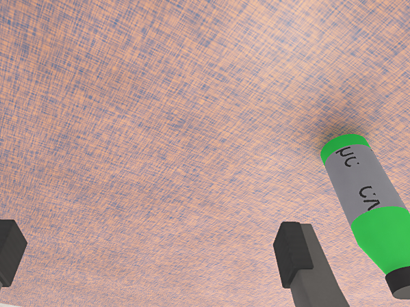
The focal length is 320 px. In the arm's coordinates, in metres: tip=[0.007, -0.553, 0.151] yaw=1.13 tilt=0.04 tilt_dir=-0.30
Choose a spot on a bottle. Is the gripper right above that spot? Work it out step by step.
Bottle: at (377, 215)
Going straight down, the gripper lands at: (165, 21)
Offset right in the image ~ 0.171 m
Offset up in the image ~ -0.117 m
Image right, in the arm's axes = (cos(yaw), sin(yaw)) = (cos(1.13), sin(1.13)) = (0.427, 0.904)
Image up, in the arm's axes = (-sin(yaw), cos(yaw)) = (-0.904, 0.427)
Move = offset right * image right + offset up * image up = 0.171 * (0.427, 0.904) + (-0.117) * (-0.904, 0.427) = (0.179, 0.105) m
New position = tip + move = (0.007, -0.553) + (0.179, 0.105) = (0.186, -0.448) m
Distance to move = sqrt(0.179**2 + 0.105**2) = 0.208 m
Lined up (within 0.02 m)? 0.208 >= 0.02, so no
